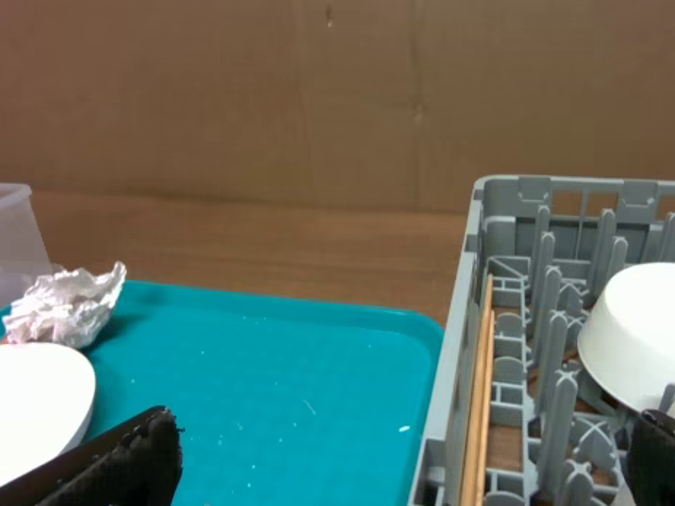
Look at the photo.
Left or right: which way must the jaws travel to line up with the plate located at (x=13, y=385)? Left
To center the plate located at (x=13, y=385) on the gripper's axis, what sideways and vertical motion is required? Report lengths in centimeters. 28.6 cm to the left and 15.4 cm down
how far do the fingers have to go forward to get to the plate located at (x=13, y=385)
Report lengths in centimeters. 20.0 cm
